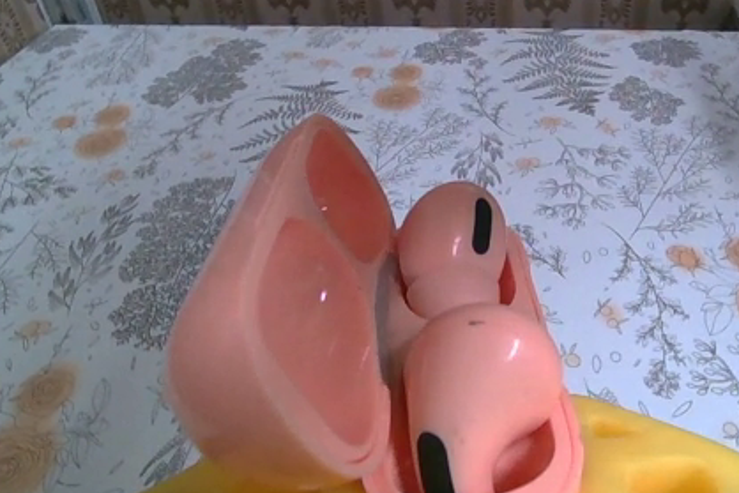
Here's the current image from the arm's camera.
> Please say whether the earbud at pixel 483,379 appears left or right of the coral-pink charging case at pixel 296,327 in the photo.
Right.
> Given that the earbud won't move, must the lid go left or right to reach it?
Right.
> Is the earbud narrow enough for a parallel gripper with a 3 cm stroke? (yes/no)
Yes.
